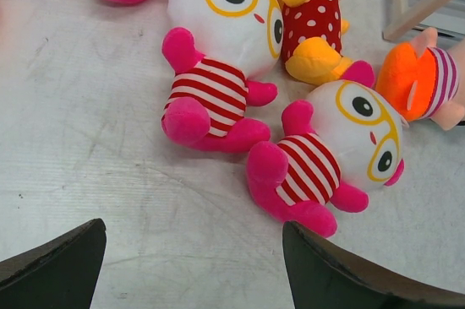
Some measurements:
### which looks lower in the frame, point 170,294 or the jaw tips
point 170,294

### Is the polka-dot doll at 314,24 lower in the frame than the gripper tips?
no

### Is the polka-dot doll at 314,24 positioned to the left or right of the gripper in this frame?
right

